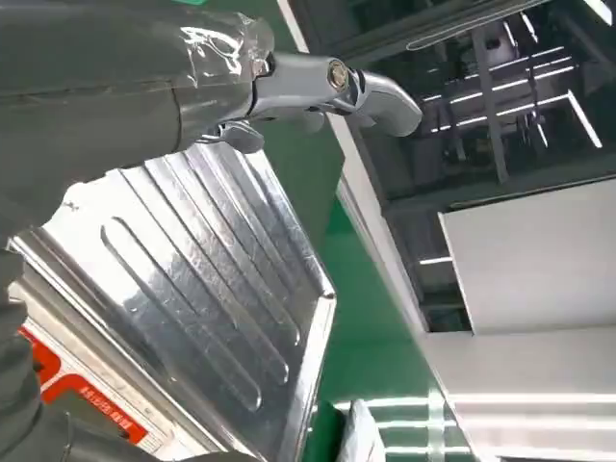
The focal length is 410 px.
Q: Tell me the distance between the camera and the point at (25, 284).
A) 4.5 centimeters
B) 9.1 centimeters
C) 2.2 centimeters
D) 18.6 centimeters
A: D
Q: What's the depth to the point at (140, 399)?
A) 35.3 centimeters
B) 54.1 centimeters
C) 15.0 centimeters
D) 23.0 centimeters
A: D
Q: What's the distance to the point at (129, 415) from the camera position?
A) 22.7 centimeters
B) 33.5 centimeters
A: A
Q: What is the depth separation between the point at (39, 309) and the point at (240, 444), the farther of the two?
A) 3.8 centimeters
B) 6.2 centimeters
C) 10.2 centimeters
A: C
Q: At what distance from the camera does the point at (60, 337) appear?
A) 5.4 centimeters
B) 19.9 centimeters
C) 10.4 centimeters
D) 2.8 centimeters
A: B
